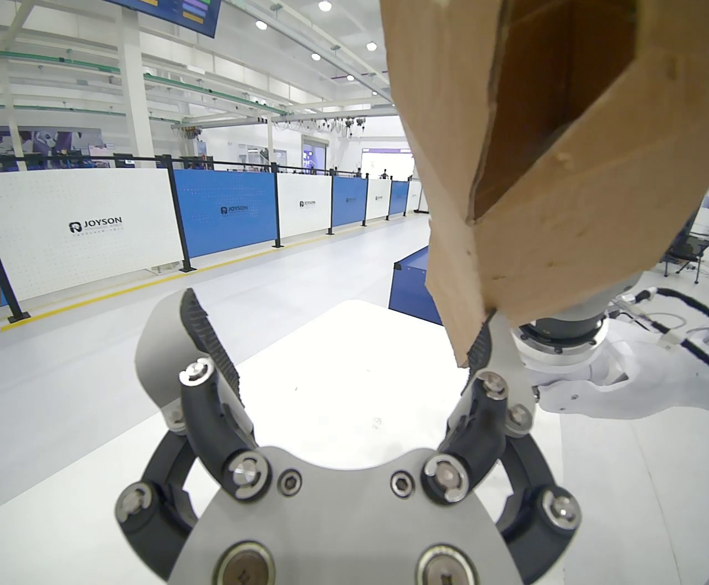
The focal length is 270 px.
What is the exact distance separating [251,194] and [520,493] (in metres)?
3.716

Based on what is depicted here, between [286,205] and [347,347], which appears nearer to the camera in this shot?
[347,347]

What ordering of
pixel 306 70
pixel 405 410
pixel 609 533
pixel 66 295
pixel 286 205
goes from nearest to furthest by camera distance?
pixel 405 410
pixel 609 533
pixel 66 295
pixel 286 205
pixel 306 70

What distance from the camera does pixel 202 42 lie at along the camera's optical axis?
13.741 ft

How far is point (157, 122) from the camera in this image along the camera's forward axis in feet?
15.524

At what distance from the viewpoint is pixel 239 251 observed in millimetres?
3665

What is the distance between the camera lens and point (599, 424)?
1.316m

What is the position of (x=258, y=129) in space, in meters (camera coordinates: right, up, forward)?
(-1.833, 3.618, 5.506)

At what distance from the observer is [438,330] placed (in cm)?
74.4

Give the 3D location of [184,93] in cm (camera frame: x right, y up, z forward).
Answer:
(-312.9, 400.8, 489.0)

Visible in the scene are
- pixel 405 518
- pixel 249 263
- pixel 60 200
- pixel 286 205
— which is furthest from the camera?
pixel 286 205

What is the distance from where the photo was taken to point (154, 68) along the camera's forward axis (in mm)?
4273

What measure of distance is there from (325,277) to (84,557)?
2.746 metres

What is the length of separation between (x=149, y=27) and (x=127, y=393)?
535.8cm

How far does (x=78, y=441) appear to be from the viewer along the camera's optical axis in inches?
41.70

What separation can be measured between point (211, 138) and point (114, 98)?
1.626m

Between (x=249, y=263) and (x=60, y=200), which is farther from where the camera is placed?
(x=249, y=263)

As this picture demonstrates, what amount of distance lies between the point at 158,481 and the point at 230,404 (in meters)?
0.029

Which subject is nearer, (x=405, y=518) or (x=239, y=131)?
(x=405, y=518)

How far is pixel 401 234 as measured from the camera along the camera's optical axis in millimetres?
5115

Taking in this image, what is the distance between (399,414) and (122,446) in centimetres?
44.2

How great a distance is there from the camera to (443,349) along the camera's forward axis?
662 mm

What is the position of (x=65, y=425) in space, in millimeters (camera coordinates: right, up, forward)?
(-1293, -583, 1118)
